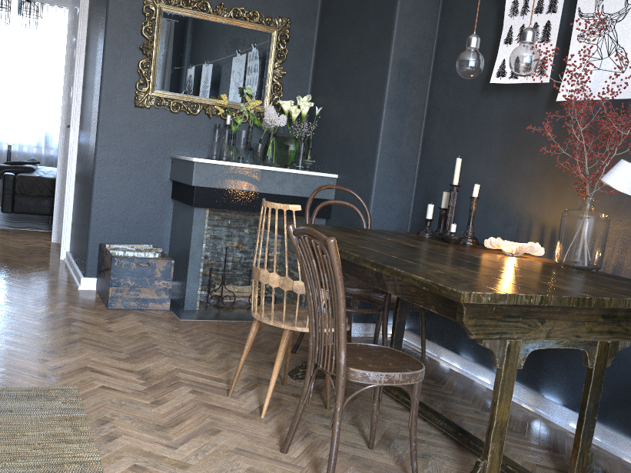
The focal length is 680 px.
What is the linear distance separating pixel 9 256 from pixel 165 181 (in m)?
1.67

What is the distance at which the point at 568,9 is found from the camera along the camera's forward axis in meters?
3.25

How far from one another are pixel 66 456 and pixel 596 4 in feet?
9.01

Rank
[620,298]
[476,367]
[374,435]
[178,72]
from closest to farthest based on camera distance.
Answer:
[620,298], [374,435], [476,367], [178,72]

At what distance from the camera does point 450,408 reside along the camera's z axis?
3088 mm

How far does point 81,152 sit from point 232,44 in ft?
4.78

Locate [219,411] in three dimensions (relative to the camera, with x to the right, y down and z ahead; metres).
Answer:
(-0.38, 0.70, 2.68)

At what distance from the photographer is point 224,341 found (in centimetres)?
373

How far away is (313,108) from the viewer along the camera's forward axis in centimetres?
501

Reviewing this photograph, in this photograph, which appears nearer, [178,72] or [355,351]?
[355,351]

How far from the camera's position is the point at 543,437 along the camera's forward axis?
2.88 meters

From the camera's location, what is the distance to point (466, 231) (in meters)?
3.33

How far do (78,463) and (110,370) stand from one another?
36.9 inches

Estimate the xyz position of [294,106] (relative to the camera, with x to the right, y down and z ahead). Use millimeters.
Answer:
(-149, -925, 4880)

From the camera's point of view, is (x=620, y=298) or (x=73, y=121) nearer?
(x=620, y=298)

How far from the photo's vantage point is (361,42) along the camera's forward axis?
4.41 metres

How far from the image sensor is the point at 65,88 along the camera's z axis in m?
6.26

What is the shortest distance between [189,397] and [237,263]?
223 cm

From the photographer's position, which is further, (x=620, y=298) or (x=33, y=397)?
(x=33, y=397)

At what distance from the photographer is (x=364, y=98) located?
433 cm

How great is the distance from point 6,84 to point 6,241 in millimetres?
4023

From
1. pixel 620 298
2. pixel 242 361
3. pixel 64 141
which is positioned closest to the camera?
pixel 620 298

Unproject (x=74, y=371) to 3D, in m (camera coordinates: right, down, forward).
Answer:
(-1.05, 0.59, 2.92)
